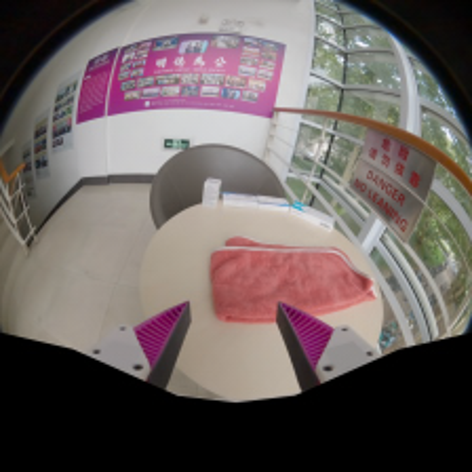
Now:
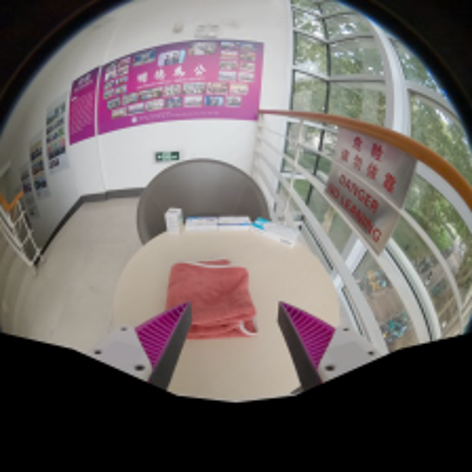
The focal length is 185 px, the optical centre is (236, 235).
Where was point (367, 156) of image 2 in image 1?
[395, 156]
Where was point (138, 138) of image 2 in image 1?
[148, 122]
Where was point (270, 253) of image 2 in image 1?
[313, 234]
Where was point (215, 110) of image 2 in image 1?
[231, 103]
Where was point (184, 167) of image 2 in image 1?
[203, 151]
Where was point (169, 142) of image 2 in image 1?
[181, 130]
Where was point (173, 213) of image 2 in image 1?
[213, 183]
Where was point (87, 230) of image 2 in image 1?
[86, 212]
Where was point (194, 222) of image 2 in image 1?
[232, 197]
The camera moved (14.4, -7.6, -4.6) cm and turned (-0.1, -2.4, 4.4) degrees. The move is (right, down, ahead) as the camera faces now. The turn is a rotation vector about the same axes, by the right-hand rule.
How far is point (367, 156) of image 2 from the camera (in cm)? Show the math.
Same point in image 1: (395, 156)
Lens distortion: too large to triangulate
Estimated depth ≈ 43.4 cm
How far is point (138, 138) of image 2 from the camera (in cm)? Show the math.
Same point in image 1: (148, 122)
Lens distortion: too large to triangulate
Estimated depth ≈ 190.8 cm
